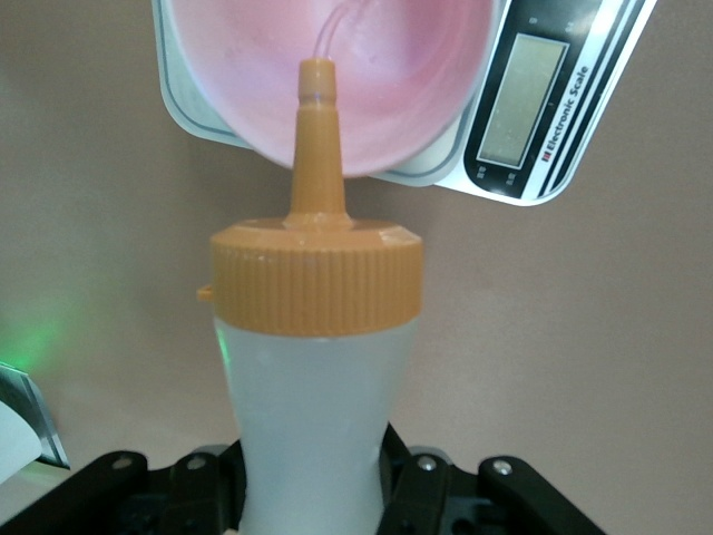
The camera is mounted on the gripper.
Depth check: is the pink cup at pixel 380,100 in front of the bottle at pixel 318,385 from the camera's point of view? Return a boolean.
False
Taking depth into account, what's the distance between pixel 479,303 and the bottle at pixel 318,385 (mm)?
197
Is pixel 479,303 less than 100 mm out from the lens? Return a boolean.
False
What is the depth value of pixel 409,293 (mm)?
110
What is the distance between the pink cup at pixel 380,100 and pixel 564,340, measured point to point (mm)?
192
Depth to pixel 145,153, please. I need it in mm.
269
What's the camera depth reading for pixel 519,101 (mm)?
187
